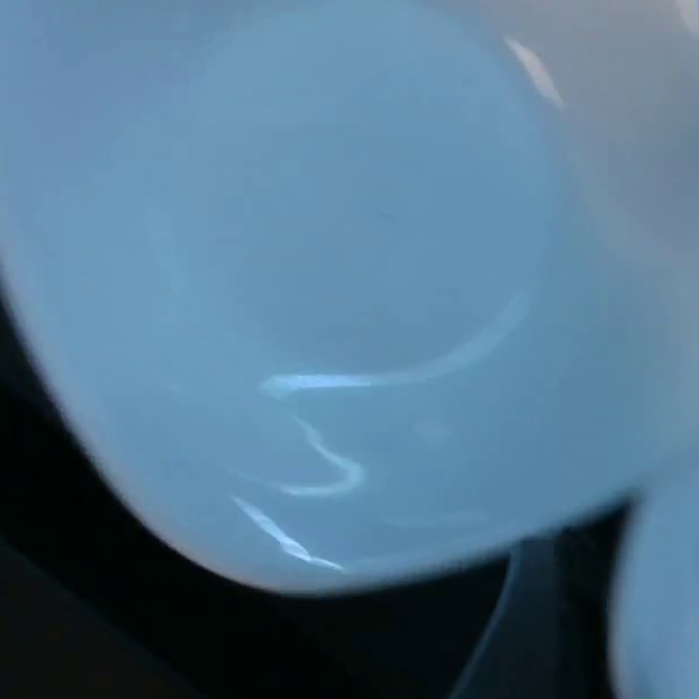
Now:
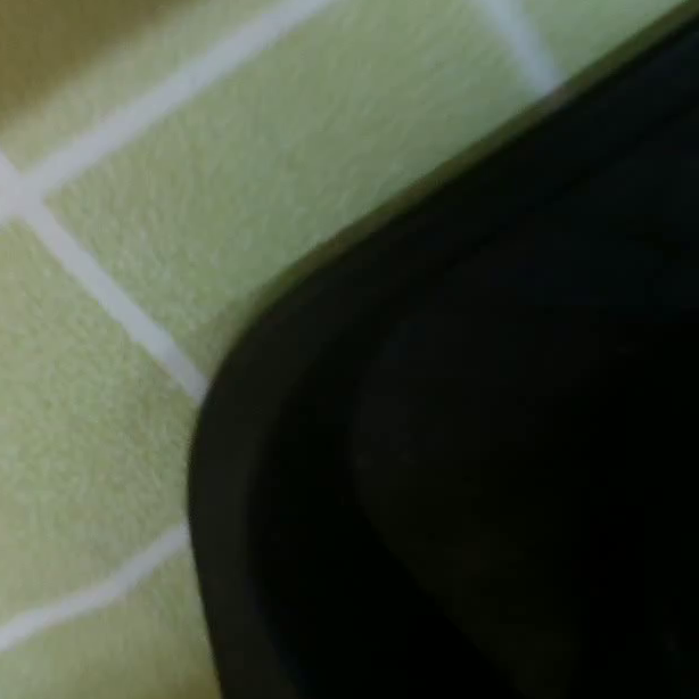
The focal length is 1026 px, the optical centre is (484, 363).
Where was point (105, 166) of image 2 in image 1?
out of view
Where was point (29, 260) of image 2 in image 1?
out of view
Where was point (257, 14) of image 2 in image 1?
out of view
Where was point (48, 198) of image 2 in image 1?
out of view
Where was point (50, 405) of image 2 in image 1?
out of view
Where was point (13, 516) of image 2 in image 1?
out of view
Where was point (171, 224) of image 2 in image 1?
out of view
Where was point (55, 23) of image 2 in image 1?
out of view
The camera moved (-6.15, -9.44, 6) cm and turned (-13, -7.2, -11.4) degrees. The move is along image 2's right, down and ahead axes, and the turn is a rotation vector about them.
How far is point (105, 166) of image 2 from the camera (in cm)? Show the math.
Same point in image 1: out of view, so can't triangulate
Depth by eye ~ 9.6 cm
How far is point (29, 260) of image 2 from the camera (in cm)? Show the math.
Same point in image 1: out of view, so can't triangulate
Depth by eye ~ 9.8 cm
